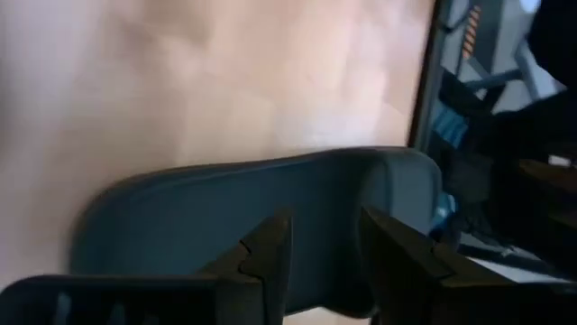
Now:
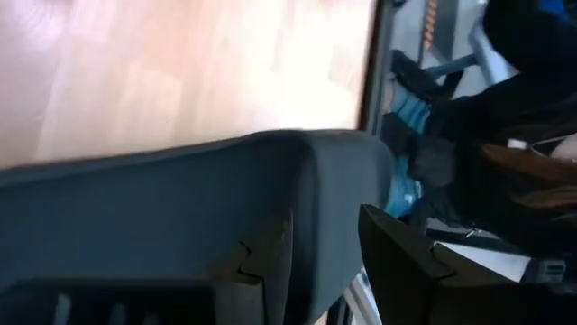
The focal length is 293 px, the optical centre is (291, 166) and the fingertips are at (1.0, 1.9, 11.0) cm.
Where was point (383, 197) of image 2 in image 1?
[432, 211]
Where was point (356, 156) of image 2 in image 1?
[411, 173]
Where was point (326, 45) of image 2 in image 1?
[383, 73]
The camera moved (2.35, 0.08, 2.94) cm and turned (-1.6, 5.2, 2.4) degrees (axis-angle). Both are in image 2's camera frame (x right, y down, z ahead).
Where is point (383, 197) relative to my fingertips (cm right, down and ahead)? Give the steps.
Match in image 1: (432, 211)
Lens distortion: small
Without the rotation = (432, 211) rotated by (1.6, -5.2, -2.4) degrees = (402, 196)
Disparity in x = 402 - 383 = 19 px
Pixels from centre = 402 - 291 = 111 px
Depth = (focal length * move right - pixels from centre * move ahead) / disparity = (293 * 2.35 - 111 * 2.94) / 19 = (688.55 - 326.34) / 19 = 362.21 / 19 = 19.1 cm
Right of the camera = (x - centre x) * depth / focal length = (383 - 291) * 19.1 / 293 = 6.0 cm
Down from the camera = (y - centre y) * depth / focal length = (197 - 166) * 19.1 / 293 = 2.0 cm
From the fingertips = (right, down, depth) - fingertips = (6.0, 2.0, 19.1) - (1.0, 1.9, 11.0) = (5.0, 0.1, 8.1) cm
Would closing now pinch that exact spot? no
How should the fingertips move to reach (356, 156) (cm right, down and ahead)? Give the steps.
Match in image 1: (411, 173)
Lens distortion: small
Without the rotation = (411, 173) rotated by (1.6, -5.2, -2.4) degrees = (381, 160)
Disparity in x = 381 - 356 = 25 px
Pixels from centre = 381 - 291 = 90 px
Depth = (focal length * move right - pixels from centre * move ahead) / disparity = (293 * 2.35 - 90 * 2.94) / 25 = (688.55 - 264.6) / 25 = 423.95 / 25 = 17.0 cm
Right of the camera = (x - centre x) * depth / focal length = (356 - 291) * 17.0 / 293 = 3.8 cm
Down from the camera = (y - centre y) * depth / focal length = (156 - 166) * 17.0 / 293 = -0.6 cm
From the fingertips = (right, down, depth) - fingertips = (3.8, -0.6, 17.0) - (1.0, 1.9, 11.0) = (2.8, -2.5, 6.0) cm
Would closing now pinch that exact spot? no
